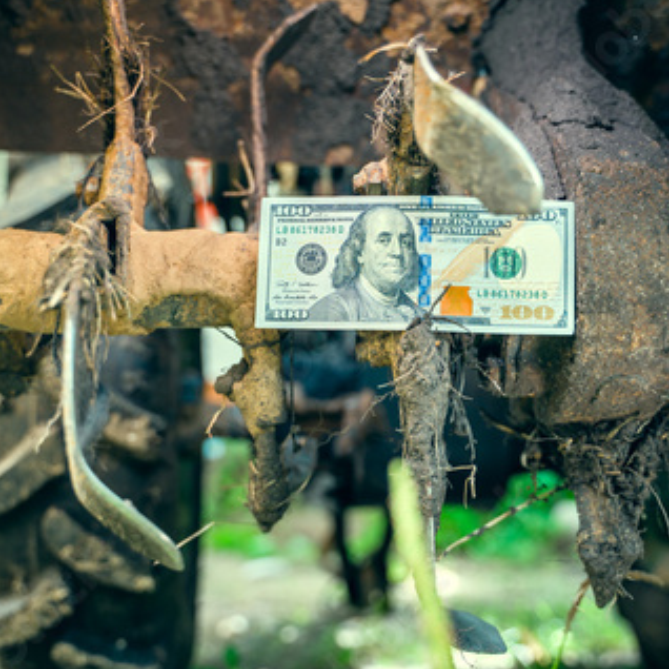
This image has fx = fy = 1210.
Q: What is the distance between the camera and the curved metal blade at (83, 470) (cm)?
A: 54.0cm
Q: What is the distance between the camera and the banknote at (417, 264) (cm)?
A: 62.7cm
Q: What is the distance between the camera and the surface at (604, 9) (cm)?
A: 80.2cm
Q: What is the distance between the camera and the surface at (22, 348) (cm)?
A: 72.2cm
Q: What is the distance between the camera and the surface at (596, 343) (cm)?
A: 61.6cm
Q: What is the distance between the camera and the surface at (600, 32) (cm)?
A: 81.3cm
